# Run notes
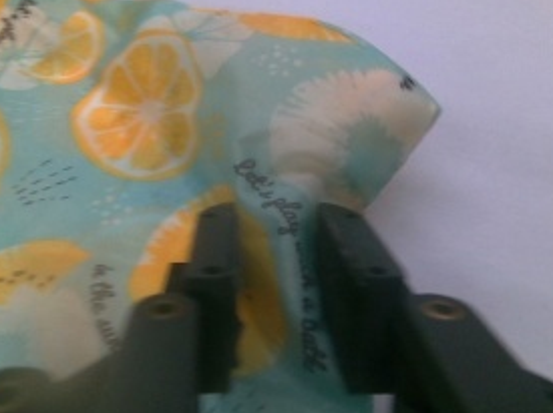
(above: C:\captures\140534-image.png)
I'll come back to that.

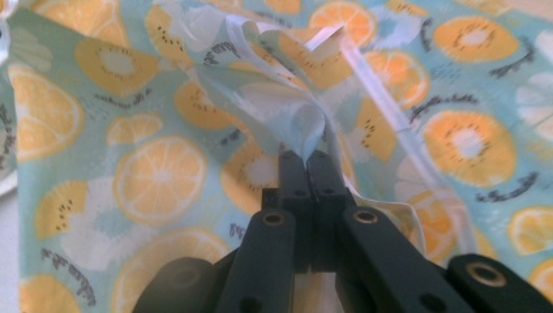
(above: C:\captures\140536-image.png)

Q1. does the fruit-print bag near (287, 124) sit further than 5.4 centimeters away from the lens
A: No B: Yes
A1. B

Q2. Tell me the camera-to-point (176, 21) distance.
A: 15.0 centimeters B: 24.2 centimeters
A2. A

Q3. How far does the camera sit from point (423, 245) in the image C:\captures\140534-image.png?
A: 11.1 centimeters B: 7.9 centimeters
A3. A

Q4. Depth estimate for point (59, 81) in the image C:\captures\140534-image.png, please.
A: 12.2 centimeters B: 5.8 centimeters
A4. A

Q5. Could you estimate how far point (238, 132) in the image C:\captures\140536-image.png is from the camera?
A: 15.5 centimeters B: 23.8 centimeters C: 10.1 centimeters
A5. A

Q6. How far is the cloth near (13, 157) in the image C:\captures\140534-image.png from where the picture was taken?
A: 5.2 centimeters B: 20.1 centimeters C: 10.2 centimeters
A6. C

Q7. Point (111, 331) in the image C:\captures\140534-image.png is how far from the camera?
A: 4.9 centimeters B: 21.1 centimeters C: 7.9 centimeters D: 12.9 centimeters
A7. C

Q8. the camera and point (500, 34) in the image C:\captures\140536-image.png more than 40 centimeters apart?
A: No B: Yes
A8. A

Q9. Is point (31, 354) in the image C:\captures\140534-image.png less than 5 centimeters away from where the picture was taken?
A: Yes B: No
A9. B

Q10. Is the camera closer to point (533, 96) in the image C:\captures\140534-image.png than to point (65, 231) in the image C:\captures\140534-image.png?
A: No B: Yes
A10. A

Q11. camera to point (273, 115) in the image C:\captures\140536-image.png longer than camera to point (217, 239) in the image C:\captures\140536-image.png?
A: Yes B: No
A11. A

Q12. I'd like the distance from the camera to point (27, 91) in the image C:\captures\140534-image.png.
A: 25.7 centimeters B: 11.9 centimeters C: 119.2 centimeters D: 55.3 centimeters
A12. B

